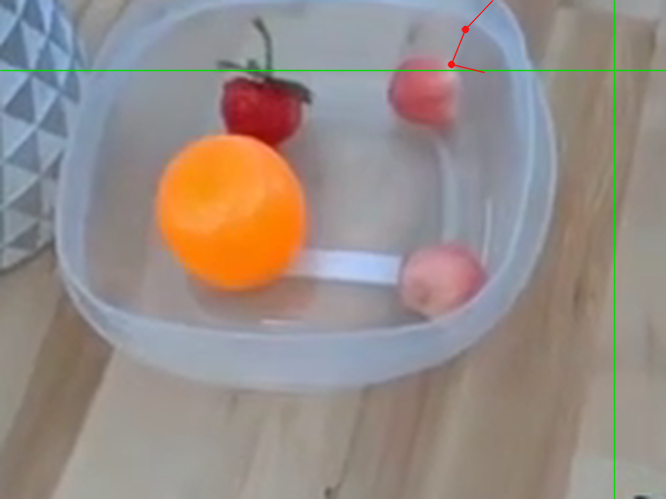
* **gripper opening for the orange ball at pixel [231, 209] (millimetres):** 52
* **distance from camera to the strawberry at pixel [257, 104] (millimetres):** 357
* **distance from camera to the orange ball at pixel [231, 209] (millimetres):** 321
